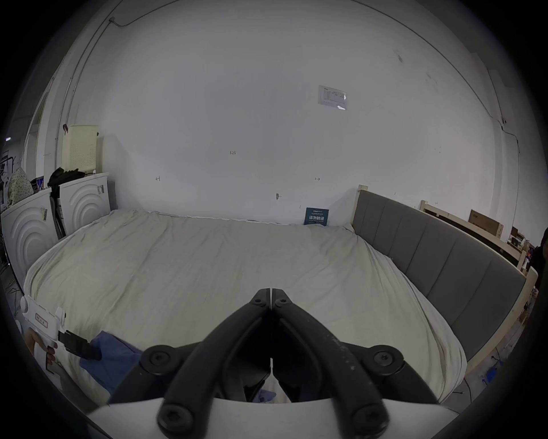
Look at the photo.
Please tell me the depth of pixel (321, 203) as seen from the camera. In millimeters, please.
It's about 1169 millimeters away.
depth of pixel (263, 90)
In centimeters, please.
Close to 89.4 centimeters.
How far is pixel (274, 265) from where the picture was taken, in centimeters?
Close to 62.5 centimeters.
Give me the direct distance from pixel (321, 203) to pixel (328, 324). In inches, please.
My estimate is 36.1 inches.
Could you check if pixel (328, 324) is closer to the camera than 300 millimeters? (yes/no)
No.
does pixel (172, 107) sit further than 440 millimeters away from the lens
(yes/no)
Yes.
